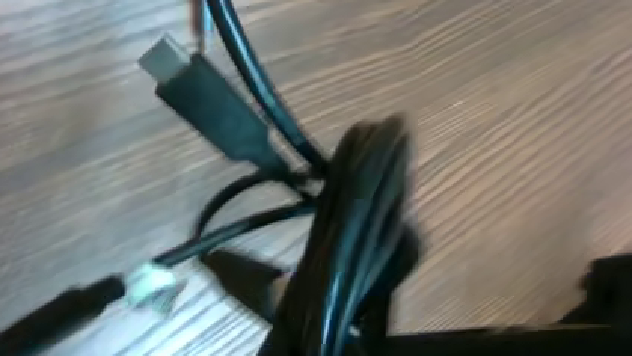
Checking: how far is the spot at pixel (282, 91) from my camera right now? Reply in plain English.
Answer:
Roughly 26.2 cm from the viewpoint.
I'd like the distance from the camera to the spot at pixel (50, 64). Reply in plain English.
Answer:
The spot at pixel (50, 64) sits about 21.2 cm away.
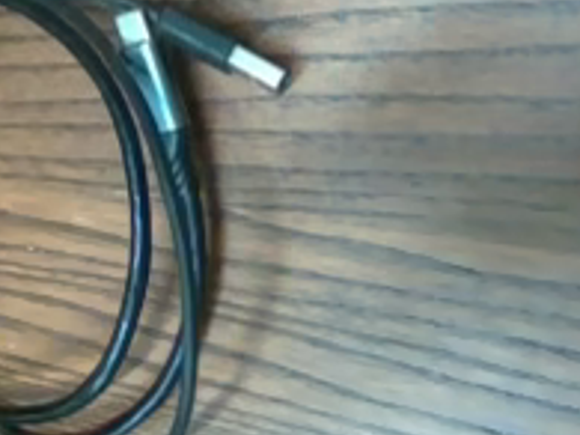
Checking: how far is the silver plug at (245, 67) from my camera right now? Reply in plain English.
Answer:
Roughly 21.4 cm from the viewpoint.
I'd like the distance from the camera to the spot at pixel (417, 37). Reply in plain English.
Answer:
The spot at pixel (417, 37) sits about 20.3 cm away.
